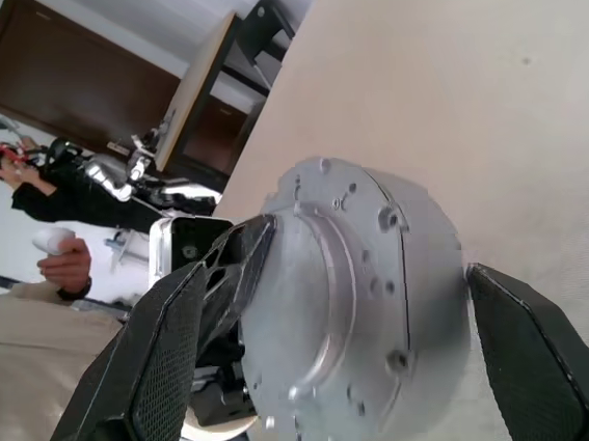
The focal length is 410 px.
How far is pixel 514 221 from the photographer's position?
202 mm

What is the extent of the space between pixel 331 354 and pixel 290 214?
0.043 m

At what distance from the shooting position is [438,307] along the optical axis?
0.093 m

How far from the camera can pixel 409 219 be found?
9.6 cm

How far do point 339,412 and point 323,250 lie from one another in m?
0.040

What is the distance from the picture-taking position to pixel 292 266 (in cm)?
12.0

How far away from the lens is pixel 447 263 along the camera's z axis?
9.7 cm

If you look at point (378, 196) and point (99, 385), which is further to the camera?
point (378, 196)

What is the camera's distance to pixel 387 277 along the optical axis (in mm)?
94

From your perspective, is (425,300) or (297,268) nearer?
(425,300)

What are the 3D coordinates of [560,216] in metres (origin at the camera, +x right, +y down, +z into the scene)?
(0.119, -0.002, 0.184)

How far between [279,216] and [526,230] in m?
0.133

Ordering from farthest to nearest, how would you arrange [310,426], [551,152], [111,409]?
1. [551,152]
2. [310,426]
3. [111,409]

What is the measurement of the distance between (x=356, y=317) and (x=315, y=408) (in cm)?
2.7

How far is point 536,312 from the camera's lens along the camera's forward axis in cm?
7.7

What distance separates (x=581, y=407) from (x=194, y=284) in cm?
7.3

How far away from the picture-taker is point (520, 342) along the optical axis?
7.8cm

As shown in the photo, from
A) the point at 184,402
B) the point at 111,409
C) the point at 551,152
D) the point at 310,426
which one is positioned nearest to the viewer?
the point at 111,409

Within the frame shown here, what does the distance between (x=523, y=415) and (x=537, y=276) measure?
12.6cm

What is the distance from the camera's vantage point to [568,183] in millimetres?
186

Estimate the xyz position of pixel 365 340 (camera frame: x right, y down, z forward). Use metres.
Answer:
(0.017, 0.028, 0.096)

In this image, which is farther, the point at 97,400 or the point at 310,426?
the point at 310,426

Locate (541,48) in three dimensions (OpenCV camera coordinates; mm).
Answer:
(136, -95, 225)
